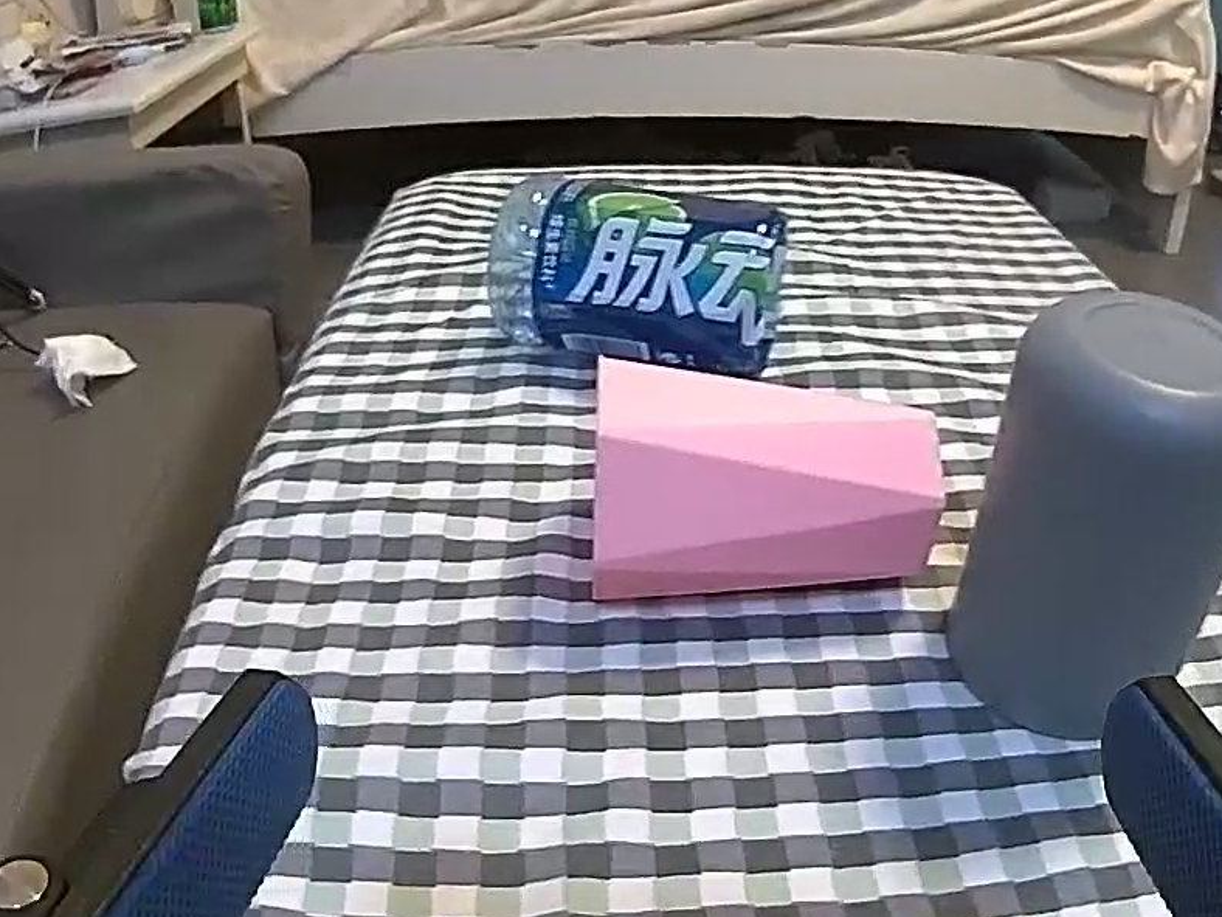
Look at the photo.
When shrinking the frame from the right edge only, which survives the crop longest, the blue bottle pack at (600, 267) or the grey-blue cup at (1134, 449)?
The blue bottle pack.
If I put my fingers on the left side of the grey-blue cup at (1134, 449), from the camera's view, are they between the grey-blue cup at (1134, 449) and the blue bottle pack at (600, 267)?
Yes.
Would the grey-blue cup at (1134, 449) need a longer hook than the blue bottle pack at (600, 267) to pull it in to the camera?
No.
